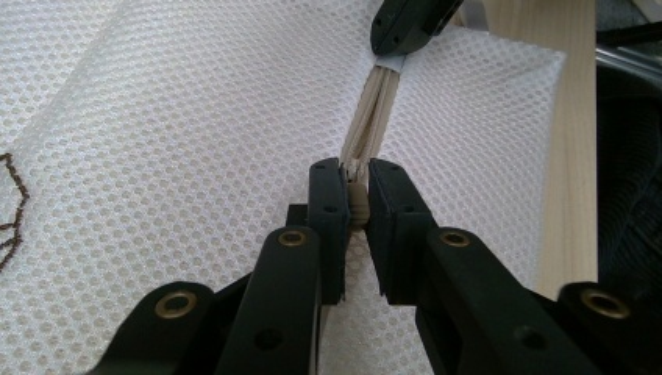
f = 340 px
quick q: the zipper tape located at [375, 110] under 2 inches from the cam?
A) Yes
B) No
-> B
How far does the surface at [447, 216] lie from the point of view of this shot?
A) 5 inches
B) 3 inches
-> A
Which is at a greater distance from the camera, the surface at [601, 164] or the surface at [216, 207]?
A) the surface at [216, 207]
B) the surface at [601, 164]
-> B
Need the farther of the surface at [19, 78] and the surface at [603, 236] from the camera.
A) the surface at [19, 78]
B) the surface at [603, 236]
-> B
